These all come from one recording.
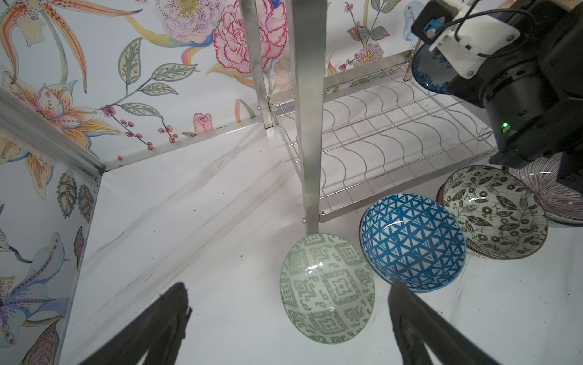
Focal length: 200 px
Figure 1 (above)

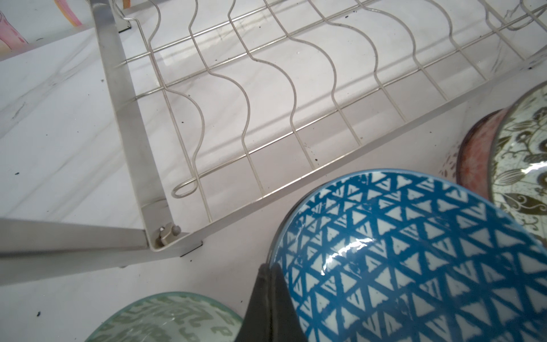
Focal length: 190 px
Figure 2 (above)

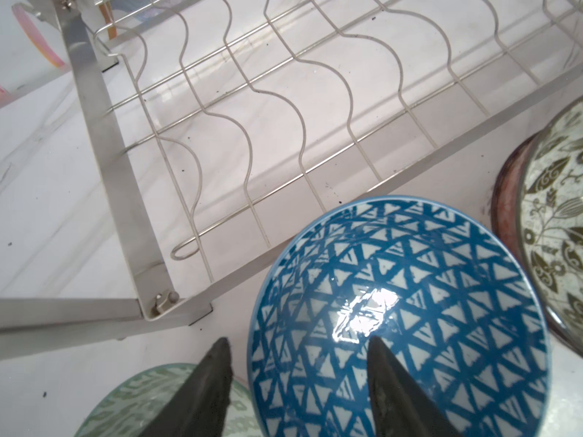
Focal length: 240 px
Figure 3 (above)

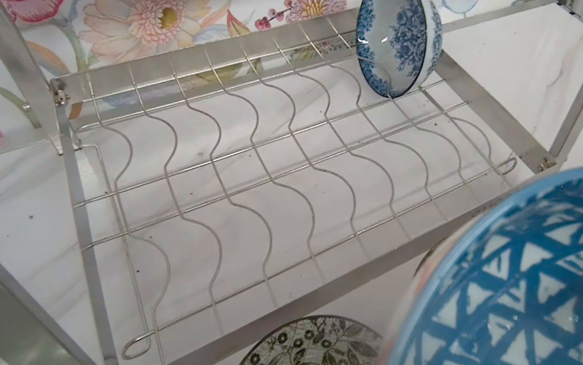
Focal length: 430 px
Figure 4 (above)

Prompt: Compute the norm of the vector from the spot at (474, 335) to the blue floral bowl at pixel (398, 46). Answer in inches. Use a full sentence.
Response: The direct distance between the spot at (474, 335) and the blue floral bowl at pixel (398, 46) works out to 16.2 inches.

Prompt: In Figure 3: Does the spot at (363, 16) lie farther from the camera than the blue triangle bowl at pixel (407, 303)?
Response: Yes

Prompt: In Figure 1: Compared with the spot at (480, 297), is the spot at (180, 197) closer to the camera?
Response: No

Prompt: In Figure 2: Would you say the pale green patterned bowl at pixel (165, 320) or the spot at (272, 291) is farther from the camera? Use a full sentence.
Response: Seen from the camera, of the pale green patterned bowl at pixel (165, 320) and the spot at (272, 291) the further one is the pale green patterned bowl at pixel (165, 320).

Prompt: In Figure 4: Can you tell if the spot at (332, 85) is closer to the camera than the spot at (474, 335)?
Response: No

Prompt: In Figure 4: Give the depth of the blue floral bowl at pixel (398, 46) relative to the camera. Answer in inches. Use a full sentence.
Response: Seen from the camera, the blue floral bowl at pixel (398, 46) lies at a depth of 18.9 inches.

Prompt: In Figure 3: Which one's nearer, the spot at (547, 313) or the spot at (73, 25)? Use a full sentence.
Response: Weighing the spot at (547, 313) against the spot at (73, 25) for camera distance, the nearer is the spot at (547, 313).

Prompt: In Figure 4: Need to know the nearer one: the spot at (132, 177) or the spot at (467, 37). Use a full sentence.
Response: Depth-wise, of the spot at (132, 177) and the spot at (467, 37), the nearer is the spot at (132, 177).

